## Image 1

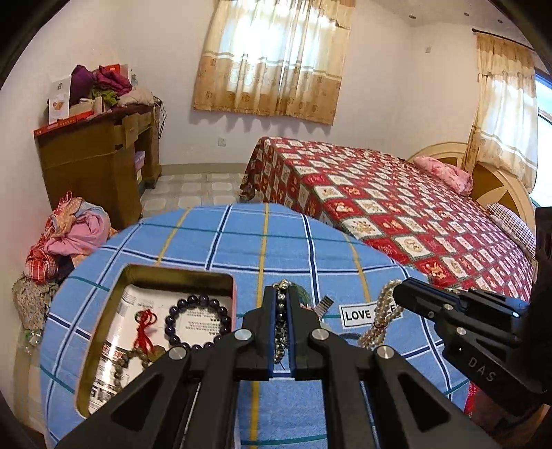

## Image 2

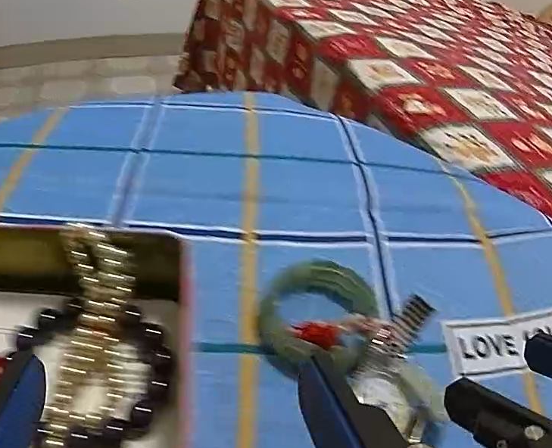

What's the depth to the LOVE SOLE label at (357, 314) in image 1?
Estimated at 26.7 centimetres.
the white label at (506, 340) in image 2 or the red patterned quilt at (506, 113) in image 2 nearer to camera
The nearer one is the white label.
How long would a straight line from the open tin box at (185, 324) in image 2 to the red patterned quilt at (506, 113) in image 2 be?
Approximately 53.8 centimetres.
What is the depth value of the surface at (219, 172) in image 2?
Close to 31.0 centimetres.
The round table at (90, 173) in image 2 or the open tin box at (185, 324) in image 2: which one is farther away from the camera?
The round table, it's more distant.
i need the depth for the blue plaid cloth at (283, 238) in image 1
The depth is 37.1 centimetres.
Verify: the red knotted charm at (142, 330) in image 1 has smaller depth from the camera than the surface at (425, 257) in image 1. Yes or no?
Yes.
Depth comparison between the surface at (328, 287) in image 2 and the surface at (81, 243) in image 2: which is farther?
Looks like the surface at (328, 287) in image 2.
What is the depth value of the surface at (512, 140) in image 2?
Somewhere near 48.4 centimetres.
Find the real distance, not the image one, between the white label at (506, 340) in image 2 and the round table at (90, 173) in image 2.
It's about 28.0 centimetres.
